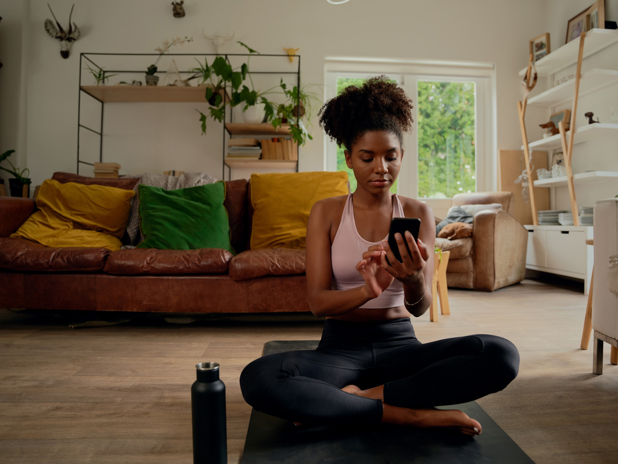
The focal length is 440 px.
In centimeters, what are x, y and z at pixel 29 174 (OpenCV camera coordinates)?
(-269, -56, 442)

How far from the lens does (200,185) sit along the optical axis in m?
2.89

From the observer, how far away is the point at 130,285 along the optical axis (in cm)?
226

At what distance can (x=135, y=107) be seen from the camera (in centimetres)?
447

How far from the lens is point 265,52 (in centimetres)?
443

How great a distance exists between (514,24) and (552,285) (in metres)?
2.75

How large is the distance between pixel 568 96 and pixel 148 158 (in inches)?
162

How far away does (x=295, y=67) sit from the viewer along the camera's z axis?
446 centimetres

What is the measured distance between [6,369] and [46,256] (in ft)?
2.34

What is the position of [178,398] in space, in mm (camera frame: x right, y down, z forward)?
(-401, 512, 1388)

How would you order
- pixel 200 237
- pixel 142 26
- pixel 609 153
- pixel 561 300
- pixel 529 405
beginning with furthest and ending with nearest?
pixel 142 26 > pixel 609 153 > pixel 561 300 > pixel 200 237 > pixel 529 405

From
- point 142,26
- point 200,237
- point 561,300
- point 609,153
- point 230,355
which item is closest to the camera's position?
point 230,355

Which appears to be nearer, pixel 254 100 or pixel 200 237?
pixel 200 237

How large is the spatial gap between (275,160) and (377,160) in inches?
122

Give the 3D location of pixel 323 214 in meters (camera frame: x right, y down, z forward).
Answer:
(0.04, -0.05, 1.22)

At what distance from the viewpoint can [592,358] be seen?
1.71 m

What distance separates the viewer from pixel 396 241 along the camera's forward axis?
89cm

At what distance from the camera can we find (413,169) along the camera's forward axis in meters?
4.73

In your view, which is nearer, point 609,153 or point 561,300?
point 561,300

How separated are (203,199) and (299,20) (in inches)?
107

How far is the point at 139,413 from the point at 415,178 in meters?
3.97

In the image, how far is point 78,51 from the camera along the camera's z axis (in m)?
4.40

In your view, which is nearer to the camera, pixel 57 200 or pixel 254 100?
pixel 57 200
